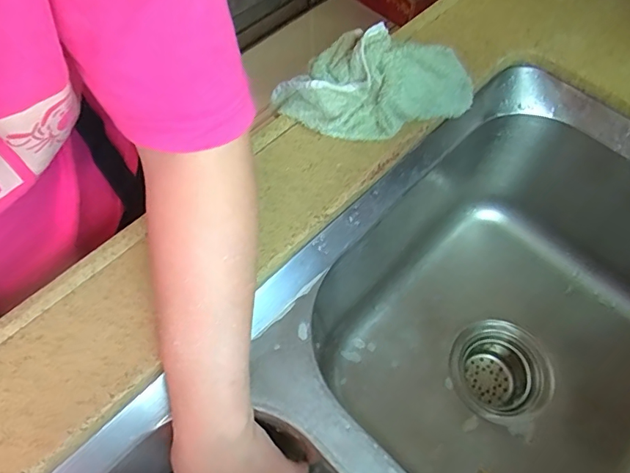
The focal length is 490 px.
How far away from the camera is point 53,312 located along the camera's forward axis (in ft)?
1.113

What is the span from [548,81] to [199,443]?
450mm

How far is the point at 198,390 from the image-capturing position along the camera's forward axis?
0.300 meters

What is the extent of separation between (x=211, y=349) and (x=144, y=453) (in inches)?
5.29

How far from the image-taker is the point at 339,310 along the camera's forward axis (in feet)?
1.569

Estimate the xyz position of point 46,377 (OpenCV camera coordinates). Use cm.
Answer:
(-17.2, 9.0, 31.9)

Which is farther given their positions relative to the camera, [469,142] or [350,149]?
[469,142]

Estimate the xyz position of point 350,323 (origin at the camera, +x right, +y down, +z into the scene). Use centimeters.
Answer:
(3.8, 9.2, 52.0)

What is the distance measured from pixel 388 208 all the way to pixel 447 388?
22.3 centimetres

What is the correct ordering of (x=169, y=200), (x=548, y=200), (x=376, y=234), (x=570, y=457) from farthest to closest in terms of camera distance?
(x=548, y=200), (x=570, y=457), (x=376, y=234), (x=169, y=200)

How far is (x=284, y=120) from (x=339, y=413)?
9.55 inches

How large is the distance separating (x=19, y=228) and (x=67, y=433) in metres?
0.185

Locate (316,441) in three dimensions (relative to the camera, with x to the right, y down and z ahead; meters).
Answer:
(0.001, 0.138, 0.335)

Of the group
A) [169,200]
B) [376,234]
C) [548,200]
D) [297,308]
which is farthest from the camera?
[548,200]

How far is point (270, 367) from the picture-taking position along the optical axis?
35.8 cm

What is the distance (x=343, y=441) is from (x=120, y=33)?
0.915ft

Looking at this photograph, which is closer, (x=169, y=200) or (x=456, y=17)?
(x=169, y=200)

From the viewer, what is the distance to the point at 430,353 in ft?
1.753

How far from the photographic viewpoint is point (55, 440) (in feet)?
0.989

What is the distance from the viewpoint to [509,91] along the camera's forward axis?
0.478 m

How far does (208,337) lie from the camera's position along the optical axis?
0.970ft

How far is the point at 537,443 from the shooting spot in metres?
0.491
